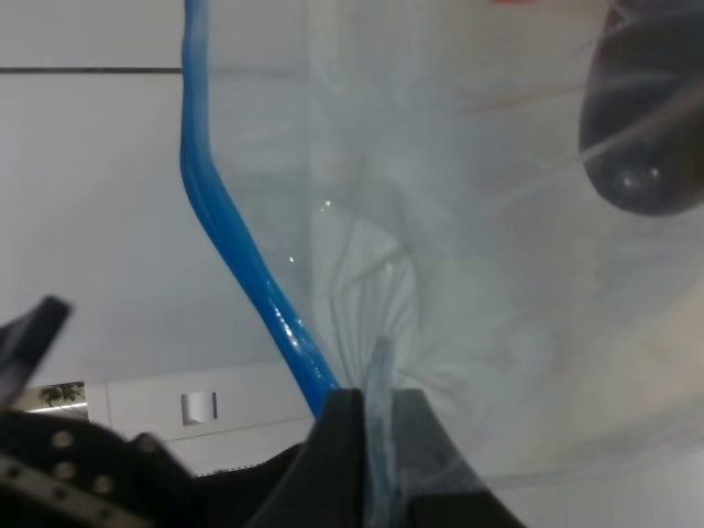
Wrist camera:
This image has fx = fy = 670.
Prompt: How far off is the spot at (x=97, y=246) from whoever took this picture? (Unit: millimeters) Leave out the unit.
Response: 559

Prompt: Please report the distance between the lens and the spot at (x=135, y=228). (Unit: millimeters) Leave out the unit.
Response: 560

Prompt: The spot at (x=120, y=83) and the spot at (x=97, y=246): distance? (Unit: millimeters) Leave out the unit.
Response: 135

Prompt: How far is the spot at (x=59, y=257) from where the picture was taken? (Unit: millimeters) Leave out the unit.
Response: 555

Prompt: how far away is the spot at (x=149, y=140) from the camera in this shot
(Unit: millimeters) Leave out the unit.
Response: 537

Prompt: Depth to the spot at (x=106, y=177), please. (Unit: millimeters) Leave out the unit.
Response: 541

Prompt: Estimate the distance from the camera to the spot at (x=112, y=89). (Unit: millimeters) Leave out the unit.
Response: 520

